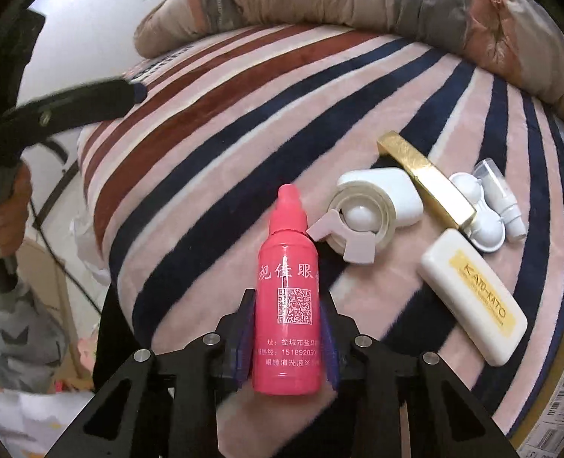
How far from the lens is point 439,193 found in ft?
0.388

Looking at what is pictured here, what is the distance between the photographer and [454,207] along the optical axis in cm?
11.0

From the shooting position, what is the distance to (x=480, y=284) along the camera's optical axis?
8.6 cm

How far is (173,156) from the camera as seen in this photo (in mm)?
205

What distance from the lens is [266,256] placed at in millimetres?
114

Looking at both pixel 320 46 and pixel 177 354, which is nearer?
pixel 177 354

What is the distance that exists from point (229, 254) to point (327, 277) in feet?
0.202

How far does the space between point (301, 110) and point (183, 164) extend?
0.398 ft

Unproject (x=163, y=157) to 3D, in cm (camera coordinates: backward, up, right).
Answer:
(-21.0, 7.5, -12.2)

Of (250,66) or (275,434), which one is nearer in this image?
(275,434)

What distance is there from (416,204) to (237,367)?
126mm

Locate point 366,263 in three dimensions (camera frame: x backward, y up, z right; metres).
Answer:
(-0.111, -0.017, 0.043)

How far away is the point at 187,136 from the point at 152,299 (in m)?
0.166

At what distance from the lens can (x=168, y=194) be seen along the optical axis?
18.0 cm

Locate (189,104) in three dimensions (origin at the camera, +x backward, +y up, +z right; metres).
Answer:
(-0.262, 0.169, -0.124)

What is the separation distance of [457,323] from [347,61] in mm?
340

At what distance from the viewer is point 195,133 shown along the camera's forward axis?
0.217m

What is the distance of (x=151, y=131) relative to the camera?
248 millimetres

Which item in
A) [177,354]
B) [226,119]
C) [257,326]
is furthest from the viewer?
[226,119]

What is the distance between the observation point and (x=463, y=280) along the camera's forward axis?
0.298 ft

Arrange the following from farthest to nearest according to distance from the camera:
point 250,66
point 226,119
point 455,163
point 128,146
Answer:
point 250,66 > point 128,146 > point 226,119 > point 455,163

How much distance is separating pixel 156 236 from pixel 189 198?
1.55 inches

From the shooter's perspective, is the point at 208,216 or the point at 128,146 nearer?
the point at 208,216
